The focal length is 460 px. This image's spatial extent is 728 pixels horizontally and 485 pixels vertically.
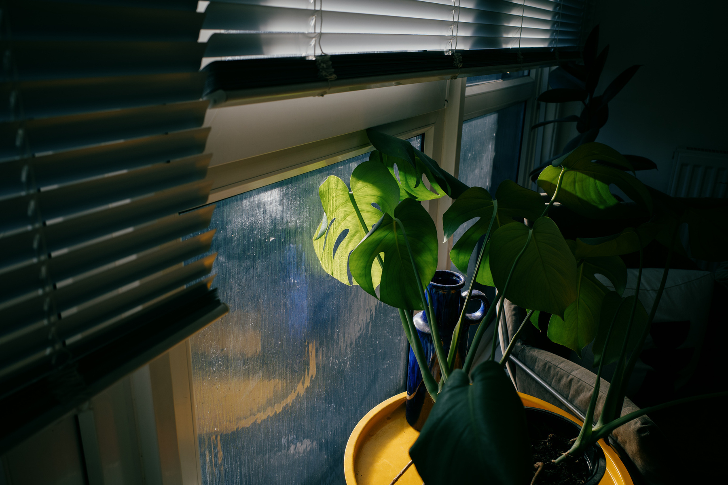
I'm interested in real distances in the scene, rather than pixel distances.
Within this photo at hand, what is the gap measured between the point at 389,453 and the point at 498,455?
59 centimetres

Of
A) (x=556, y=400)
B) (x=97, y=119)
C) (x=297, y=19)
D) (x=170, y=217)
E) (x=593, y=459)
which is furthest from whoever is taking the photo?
(x=556, y=400)

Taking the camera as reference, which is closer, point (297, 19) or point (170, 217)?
point (170, 217)

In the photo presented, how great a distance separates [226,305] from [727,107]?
103 inches

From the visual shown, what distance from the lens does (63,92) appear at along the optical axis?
378mm

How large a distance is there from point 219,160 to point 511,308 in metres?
0.96

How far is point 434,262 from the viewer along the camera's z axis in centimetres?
70

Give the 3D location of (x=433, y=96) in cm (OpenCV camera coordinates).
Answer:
(17, -35, 110)

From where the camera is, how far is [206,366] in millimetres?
721

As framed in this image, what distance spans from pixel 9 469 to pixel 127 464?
0.16 meters

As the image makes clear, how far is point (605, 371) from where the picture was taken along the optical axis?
144 cm

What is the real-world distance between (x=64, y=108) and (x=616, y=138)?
2.66 meters

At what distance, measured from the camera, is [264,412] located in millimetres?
867

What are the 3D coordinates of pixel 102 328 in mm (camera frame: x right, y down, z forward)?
(-254, 84, 443)

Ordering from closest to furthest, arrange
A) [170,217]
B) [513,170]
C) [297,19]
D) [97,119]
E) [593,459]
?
[97,119] → [170,217] → [297,19] → [593,459] → [513,170]

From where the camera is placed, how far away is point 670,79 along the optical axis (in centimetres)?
226

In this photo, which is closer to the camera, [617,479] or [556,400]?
[617,479]

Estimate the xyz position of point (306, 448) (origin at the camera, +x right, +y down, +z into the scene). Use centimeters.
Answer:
(-13, 46, 102)

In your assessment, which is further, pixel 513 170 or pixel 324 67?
pixel 513 170

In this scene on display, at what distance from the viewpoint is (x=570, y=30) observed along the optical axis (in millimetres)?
1990

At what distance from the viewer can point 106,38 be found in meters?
0.40

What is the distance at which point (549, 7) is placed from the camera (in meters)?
1.68

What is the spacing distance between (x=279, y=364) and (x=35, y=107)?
0.63 meters
